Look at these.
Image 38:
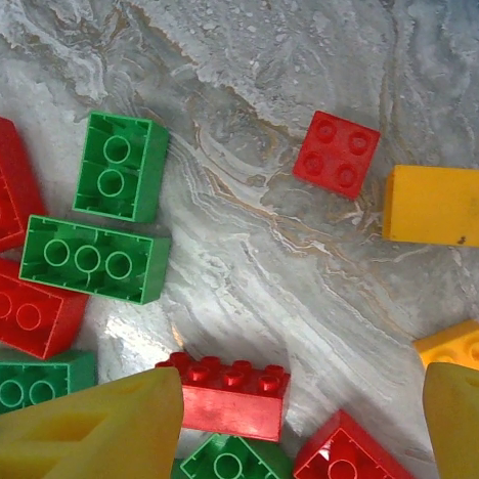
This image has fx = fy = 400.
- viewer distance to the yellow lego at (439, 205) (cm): 16.3
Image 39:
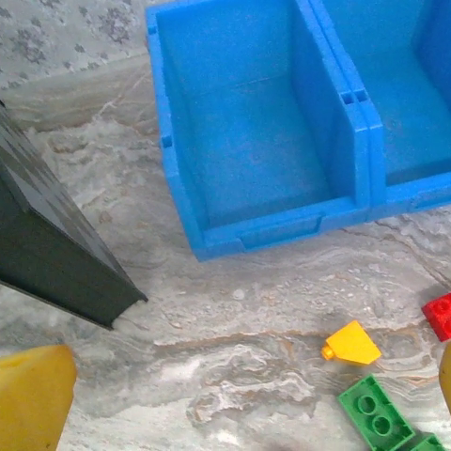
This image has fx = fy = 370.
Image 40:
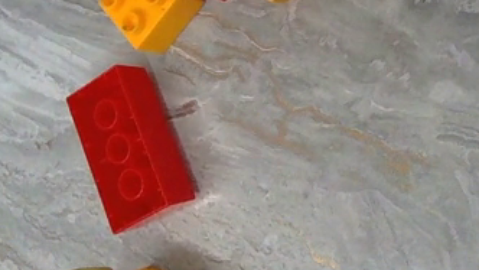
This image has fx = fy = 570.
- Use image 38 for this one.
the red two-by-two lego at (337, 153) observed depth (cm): 18.0
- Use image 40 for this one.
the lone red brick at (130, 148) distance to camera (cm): 23.3
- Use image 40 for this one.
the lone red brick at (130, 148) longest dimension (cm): 6.4
